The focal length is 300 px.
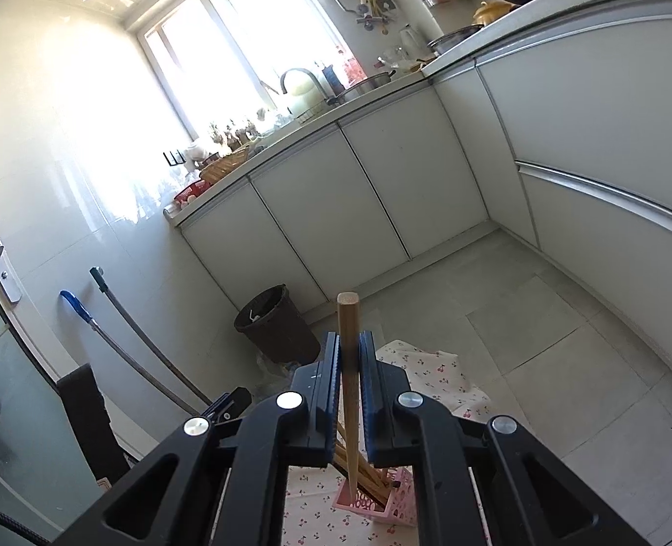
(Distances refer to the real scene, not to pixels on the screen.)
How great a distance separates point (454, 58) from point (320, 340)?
1169 millimetres

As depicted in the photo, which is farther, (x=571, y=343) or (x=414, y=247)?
(x=414, y=247)

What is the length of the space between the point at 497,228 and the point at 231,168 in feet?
3.942

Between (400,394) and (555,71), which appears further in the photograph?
(555,71)

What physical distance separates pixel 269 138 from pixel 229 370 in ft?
3.907

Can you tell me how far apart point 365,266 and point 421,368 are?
76.4 cm

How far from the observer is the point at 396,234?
1218 mm

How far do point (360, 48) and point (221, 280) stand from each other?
1410 mm

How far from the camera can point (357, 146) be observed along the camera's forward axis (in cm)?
105.9

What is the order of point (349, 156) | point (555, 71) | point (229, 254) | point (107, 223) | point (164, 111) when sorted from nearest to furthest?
point (555, 71) < point (107, 223) < point (349, 156) < point (229, 254) < point (164, 111)

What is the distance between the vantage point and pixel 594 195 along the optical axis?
436 millimetres

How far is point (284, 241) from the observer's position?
4.006ft

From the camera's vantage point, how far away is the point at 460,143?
1042 mm

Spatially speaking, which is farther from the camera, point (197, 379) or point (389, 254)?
point (389, 254)

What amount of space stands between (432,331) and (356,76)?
1354 millimetres

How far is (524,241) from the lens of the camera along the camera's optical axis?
992 millimetres

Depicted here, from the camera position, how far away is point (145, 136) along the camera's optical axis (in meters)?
1.164

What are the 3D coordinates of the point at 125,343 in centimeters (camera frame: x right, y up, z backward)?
(-60.6, -20.4, -69.7)

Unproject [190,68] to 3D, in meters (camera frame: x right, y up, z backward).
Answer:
(-0.941, 1.288, -1.421)

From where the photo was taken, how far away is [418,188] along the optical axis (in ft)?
3.707

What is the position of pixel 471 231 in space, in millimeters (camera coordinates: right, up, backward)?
(593, 182, -1218)

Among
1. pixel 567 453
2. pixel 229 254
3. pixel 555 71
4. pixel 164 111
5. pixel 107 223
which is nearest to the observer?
pixel 555 71

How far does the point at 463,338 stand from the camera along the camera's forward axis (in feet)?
2.840
